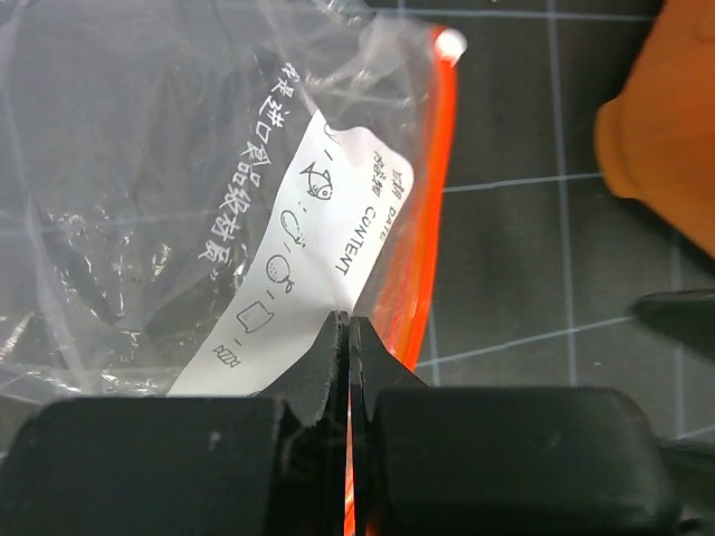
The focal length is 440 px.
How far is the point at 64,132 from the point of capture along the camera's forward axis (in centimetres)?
21.4

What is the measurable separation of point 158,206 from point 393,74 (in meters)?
0.144

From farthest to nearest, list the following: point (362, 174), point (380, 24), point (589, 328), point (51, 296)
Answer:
1. point (589, 328)
2. point (380, 24)
3. point (51, 296)
4. point (362, 174)

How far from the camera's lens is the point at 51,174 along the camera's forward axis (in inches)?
8.41

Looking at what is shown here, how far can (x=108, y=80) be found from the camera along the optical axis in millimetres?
218

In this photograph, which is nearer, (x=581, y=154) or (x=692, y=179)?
(x=692, y=179)

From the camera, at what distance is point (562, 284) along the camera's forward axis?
0.310 meters

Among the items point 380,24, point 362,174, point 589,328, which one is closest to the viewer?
point 362,174

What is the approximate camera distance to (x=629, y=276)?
12.90 inches

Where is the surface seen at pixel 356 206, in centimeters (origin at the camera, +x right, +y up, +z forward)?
(-0.1, 2.2, 15.3)

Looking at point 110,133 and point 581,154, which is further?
point 581,154

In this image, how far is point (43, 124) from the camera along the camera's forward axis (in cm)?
21.1

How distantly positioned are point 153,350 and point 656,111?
0.318 meters

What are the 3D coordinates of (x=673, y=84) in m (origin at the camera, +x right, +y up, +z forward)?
(0.182, 0.108, 0.251)

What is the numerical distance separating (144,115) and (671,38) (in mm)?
307

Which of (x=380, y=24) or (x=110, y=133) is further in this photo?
(x=380, y=24)

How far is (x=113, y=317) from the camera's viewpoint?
0.226m

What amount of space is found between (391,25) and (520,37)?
3.70 inches

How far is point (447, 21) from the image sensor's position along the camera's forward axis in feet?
0.885

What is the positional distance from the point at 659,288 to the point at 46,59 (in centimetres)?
42.2

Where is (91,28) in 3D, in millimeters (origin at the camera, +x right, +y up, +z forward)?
(-132, 119, 214)

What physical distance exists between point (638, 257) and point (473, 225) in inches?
5.74

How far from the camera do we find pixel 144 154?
0.225 metres
